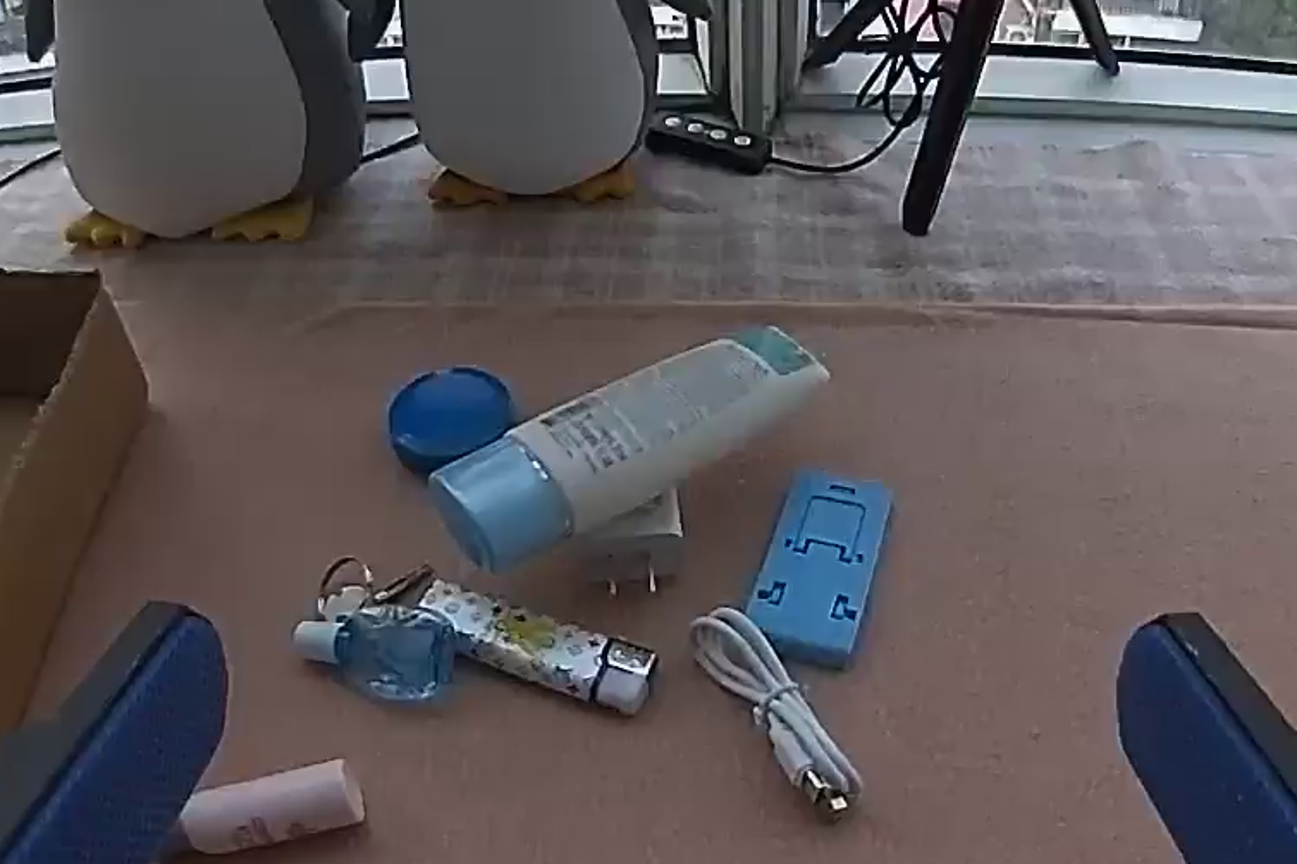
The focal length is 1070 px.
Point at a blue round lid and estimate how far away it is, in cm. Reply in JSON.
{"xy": [448, 413], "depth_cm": 40.5}
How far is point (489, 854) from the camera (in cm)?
27.9
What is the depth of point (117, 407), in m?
0.396
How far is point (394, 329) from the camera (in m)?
0.465
